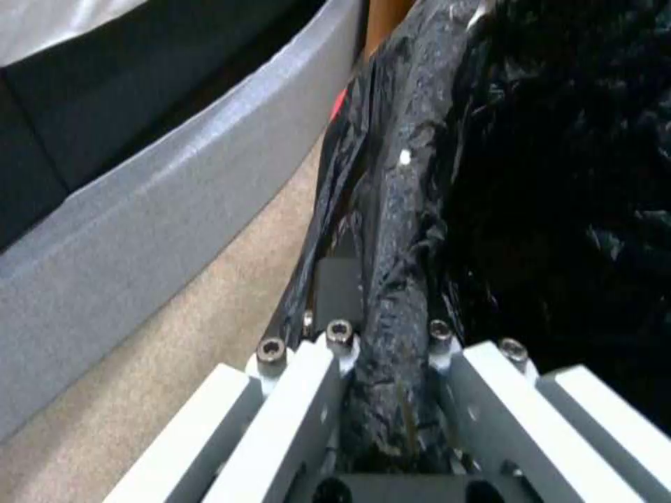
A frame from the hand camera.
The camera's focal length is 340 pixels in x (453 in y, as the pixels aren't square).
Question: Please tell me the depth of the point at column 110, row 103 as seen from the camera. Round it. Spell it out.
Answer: thirty-nine centimetres

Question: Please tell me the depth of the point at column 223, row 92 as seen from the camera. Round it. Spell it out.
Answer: fifty-two centimetres

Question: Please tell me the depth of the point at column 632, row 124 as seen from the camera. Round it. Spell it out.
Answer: seventeen centimetres

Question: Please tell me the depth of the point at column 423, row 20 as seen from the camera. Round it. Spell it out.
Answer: fourteen centimetres

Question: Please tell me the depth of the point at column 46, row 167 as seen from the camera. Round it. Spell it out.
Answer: thirty-six centimetres

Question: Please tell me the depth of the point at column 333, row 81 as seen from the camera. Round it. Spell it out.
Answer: seventy-six centimetres

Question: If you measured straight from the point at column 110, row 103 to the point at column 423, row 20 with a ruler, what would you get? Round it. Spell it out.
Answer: thirty-nine centimetres

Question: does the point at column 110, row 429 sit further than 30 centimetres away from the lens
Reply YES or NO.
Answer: YES

